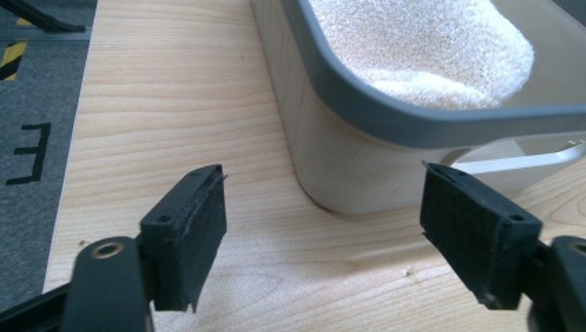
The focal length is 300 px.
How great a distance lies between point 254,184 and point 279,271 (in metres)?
0.050

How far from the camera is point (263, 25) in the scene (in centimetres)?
22.4

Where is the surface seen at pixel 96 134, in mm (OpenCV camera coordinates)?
(-113, -18, 171)

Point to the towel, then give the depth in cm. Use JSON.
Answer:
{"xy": [422, 47], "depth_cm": 14.3}

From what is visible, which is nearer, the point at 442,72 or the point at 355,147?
the point at 355,147

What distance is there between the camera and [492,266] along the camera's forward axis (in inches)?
2.77

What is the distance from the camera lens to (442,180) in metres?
0.089

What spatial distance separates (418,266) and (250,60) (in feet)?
0.598

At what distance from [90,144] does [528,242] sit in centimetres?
19.6

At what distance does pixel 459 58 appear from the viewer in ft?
0.445

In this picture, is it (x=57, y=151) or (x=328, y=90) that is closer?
(x=328, y=90)

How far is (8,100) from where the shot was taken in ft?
2.879

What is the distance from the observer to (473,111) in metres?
0.094

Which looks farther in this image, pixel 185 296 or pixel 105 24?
pixel 105 24

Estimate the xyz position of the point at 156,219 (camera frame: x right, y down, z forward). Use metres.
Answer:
(-0.031, 0.012, 0.068)

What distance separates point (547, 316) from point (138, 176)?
17.1cm

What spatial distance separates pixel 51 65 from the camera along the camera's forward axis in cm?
97.7

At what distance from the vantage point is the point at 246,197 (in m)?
0.166
